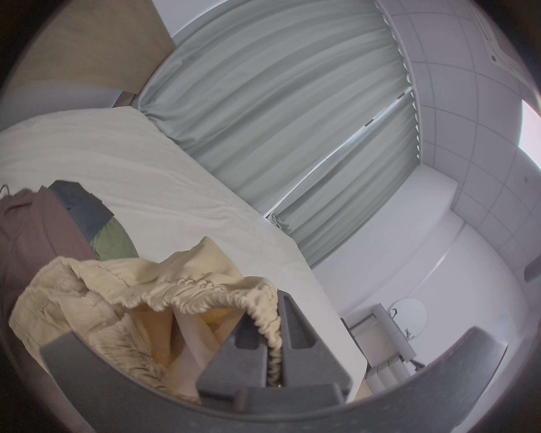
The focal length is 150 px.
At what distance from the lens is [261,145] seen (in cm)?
105.6

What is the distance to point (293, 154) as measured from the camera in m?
1.166

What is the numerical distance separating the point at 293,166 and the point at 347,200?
923 millimetres

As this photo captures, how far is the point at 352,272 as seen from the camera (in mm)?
1942

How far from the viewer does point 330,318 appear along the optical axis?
2.711 feet

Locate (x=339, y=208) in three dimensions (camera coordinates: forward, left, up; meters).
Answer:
(1.725, -0.867, 0.105)

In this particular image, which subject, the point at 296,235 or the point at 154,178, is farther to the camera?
the point at 296,235

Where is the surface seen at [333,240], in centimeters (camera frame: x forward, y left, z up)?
(200.8, -91.1, -34.4)

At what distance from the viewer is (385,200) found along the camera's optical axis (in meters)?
1.932

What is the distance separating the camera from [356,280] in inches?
73.76

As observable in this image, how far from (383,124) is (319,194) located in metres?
1.147

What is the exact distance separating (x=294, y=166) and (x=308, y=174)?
6.89 inches

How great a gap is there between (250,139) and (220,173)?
1.151 feet

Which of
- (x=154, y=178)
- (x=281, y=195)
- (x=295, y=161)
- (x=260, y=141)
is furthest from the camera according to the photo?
(x=281, y=195)

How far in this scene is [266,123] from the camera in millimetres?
964

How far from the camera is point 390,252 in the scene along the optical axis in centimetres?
173.8

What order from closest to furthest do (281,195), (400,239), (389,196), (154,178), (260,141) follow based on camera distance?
1. (154,178)
2. (260,141)
3. (281,195)
4. (400,239)
5. (389,196)

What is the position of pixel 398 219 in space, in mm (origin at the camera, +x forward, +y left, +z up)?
(1799, -1960, -40)

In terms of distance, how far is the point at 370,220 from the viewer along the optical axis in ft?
6.701

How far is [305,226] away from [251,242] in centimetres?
112.3

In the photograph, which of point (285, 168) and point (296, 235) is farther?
point (296, 235)

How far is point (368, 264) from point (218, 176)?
2.268 metres

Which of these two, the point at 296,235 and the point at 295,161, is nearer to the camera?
the point at 295,161
